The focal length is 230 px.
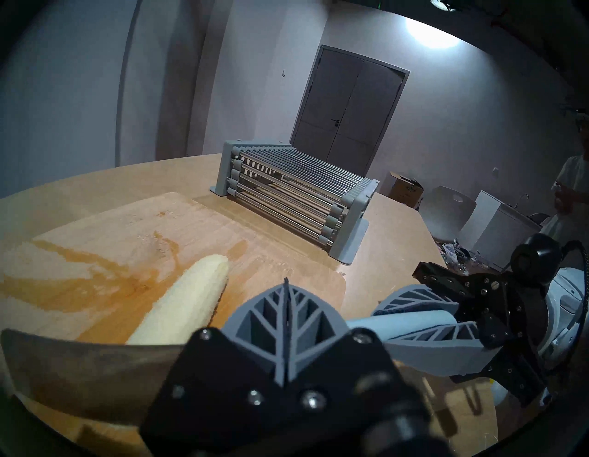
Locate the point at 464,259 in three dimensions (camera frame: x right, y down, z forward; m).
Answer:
(2.232, 0.423, 2.597)

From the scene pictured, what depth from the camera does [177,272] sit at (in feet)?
0.60

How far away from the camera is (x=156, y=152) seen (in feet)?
5.43

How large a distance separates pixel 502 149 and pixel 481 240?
1604 mm

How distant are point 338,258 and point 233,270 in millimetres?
162

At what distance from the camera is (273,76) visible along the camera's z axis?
2.77 m

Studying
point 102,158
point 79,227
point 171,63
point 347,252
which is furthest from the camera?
point 171,63

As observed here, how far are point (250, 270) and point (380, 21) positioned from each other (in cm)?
468.6

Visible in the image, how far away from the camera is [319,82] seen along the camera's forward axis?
12.075 feet

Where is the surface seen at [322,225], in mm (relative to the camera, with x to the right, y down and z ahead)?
(47, -2, 315)

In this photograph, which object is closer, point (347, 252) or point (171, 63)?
point (347, 252)

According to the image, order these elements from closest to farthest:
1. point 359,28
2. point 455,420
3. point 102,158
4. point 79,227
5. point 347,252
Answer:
point 455,420 < point 79,227 < point 347,252 < point 102,158 < point 359,28

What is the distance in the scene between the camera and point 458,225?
5.641 feet

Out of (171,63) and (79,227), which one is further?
(171,63)

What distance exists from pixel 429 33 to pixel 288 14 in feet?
7.69

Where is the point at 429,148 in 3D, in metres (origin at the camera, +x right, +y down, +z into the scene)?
(2.315, -1.291, 3.451)

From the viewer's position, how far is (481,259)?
2.94m

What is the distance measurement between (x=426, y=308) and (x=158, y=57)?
1915 mm

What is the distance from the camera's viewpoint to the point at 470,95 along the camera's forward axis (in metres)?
2.94

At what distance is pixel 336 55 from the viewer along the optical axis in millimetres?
3438

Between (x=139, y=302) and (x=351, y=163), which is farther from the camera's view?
(x=351, y=163)

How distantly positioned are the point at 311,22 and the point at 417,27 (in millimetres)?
1732

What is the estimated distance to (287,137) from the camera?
4.03m
